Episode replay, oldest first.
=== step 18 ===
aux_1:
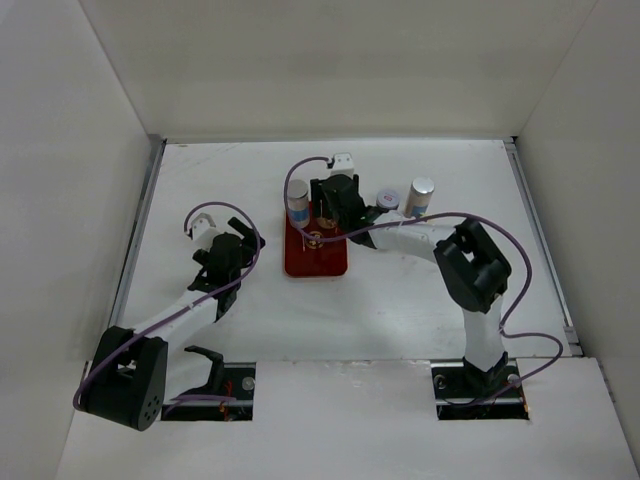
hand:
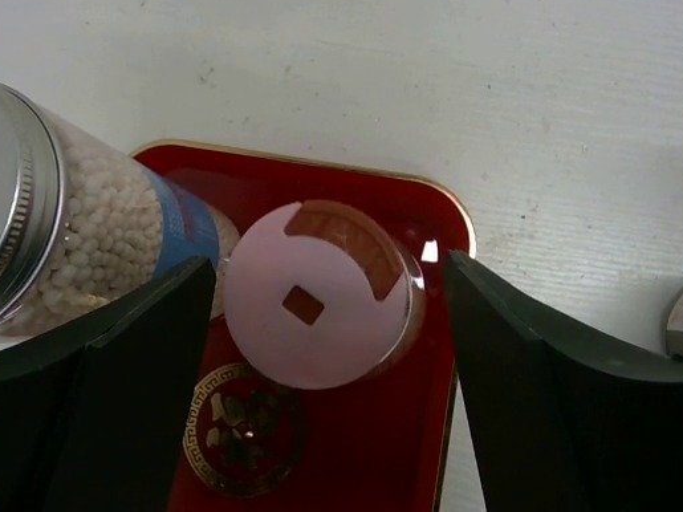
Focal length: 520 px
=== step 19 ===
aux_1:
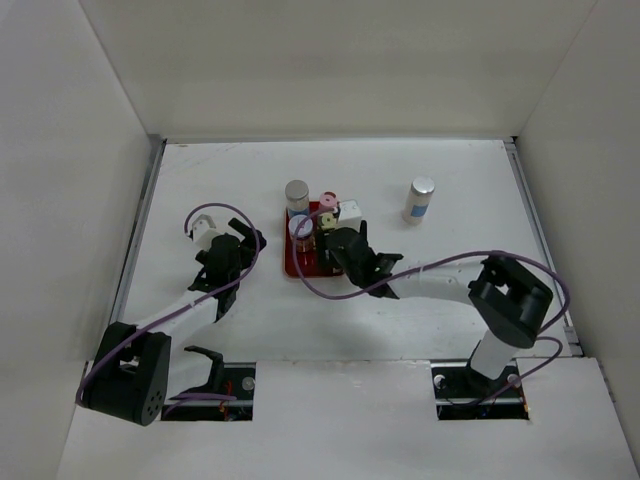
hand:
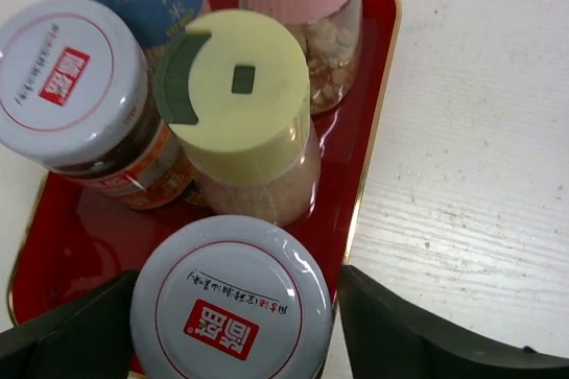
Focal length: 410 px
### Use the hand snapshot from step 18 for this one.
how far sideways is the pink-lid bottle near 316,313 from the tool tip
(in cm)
Probably 0.2 cm to the left.

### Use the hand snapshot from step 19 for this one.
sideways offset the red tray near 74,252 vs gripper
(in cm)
I'd say 9.6 cm to the left.

